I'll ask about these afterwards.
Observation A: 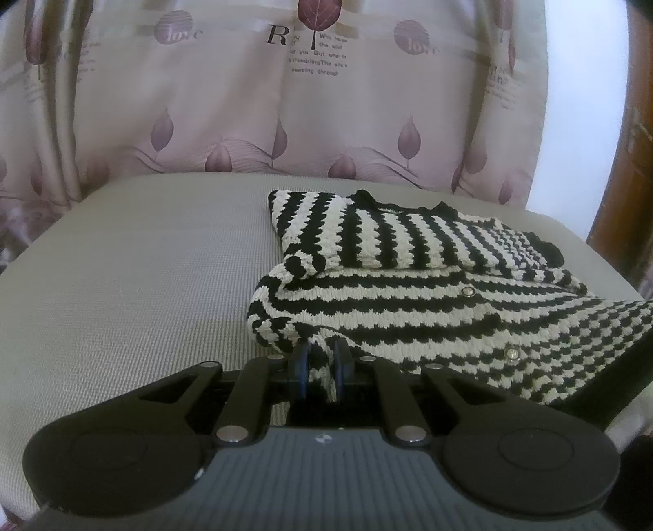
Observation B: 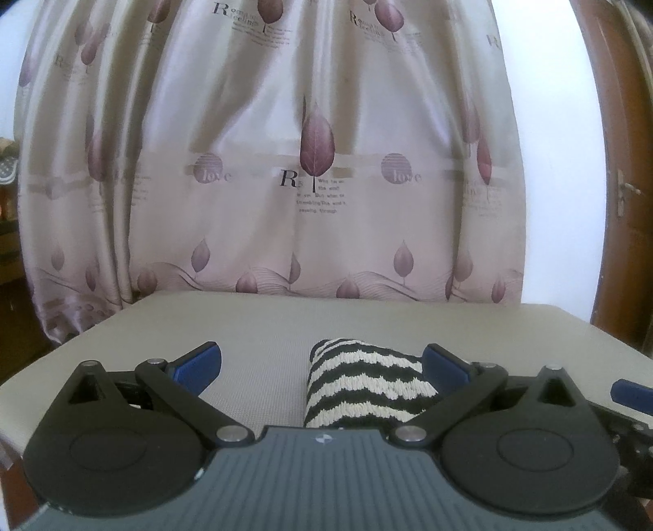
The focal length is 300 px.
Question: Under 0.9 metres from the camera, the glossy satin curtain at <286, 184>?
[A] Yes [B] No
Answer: A

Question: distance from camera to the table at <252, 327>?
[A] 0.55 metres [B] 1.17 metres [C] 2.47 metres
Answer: A

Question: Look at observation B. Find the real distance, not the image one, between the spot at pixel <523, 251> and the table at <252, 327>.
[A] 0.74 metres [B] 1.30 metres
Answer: A

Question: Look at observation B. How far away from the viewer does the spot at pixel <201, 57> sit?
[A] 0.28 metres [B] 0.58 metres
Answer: B

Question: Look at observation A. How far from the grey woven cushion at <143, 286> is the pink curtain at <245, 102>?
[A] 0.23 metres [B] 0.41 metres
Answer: B

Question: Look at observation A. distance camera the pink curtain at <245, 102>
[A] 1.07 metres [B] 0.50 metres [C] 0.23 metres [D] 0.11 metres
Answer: B

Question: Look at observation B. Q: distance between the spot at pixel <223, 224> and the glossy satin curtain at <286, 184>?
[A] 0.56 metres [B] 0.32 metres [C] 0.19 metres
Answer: C

